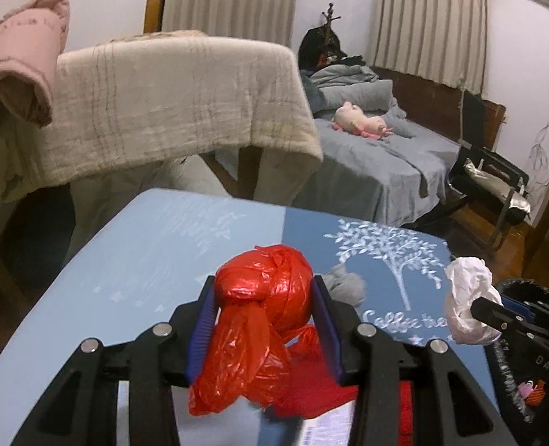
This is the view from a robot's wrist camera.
[INFO] the blue table at 132,264 to pixel 398,187 straight line (millimetres): 897
[INFO] the blue table at 132,264 distance from lens (millimetres): 283
[INFO] nearer of the beige blanket at 180,96 and the small booklet at 325,433: small booklet
[INFO] nearest pick (pixel 105,143, the knotted red plastic bag at 263,285): knotted red plastic bag at 263,285
[INFO] pixel 383,46 range from camera (millimetres): 2308
[INFO] Euclidean pixel 121,225–the beige blanket at 180,96 (millimetres): 293
